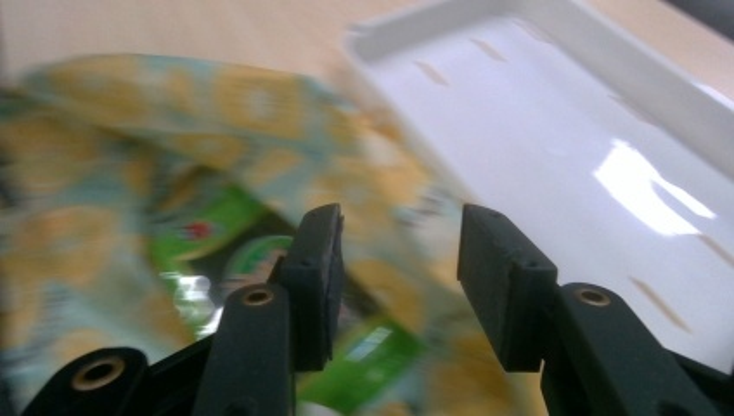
is point (173,163) behind point (693,167) depth-wise

no

How far does the camera sit from point (676,198)?

roughly 26.3 cm

Distance to point (97,42) exceeds distance to point (206,120) by how much?

roughly 10.5 cm

